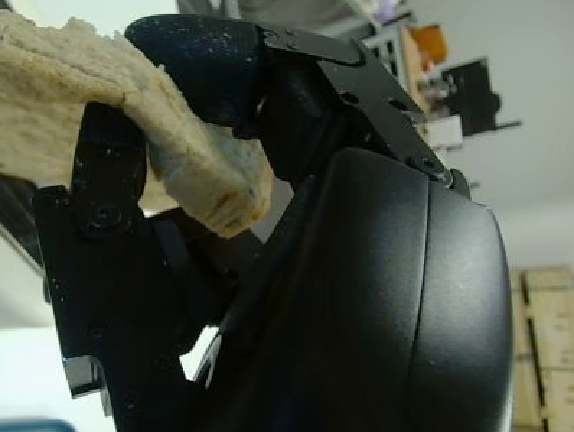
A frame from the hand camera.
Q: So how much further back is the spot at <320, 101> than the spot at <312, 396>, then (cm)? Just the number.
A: 5.0
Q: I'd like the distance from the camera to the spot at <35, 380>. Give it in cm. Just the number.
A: 33.7
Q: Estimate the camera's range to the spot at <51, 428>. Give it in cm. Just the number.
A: 33.9
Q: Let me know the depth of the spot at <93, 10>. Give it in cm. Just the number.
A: 49.0
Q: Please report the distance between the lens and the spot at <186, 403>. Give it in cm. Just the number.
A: 6.6
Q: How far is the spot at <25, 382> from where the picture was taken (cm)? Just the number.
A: 32.7
